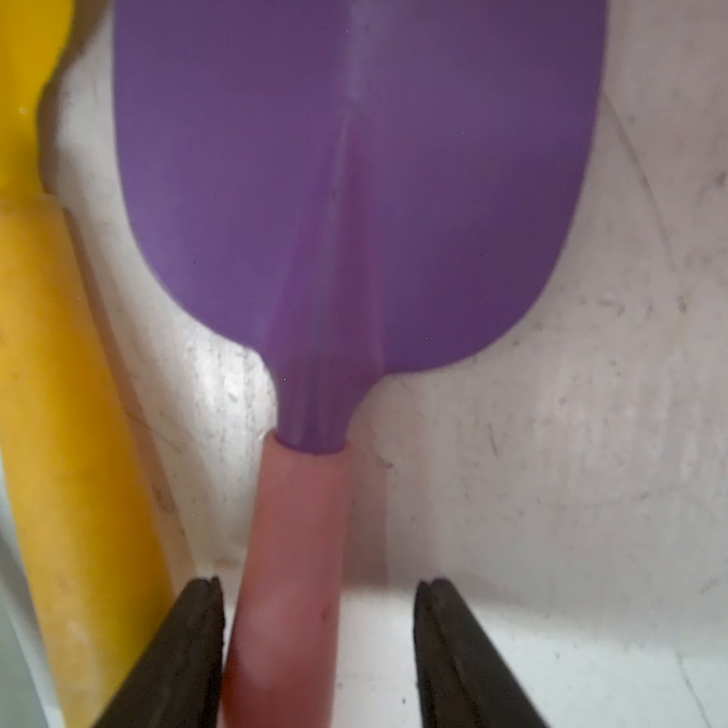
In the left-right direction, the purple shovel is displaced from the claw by 0.3 cm to the right.
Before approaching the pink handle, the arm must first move 0.7 cm to the left and 1.7 cm up.
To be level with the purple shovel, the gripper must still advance 1.8 cm.
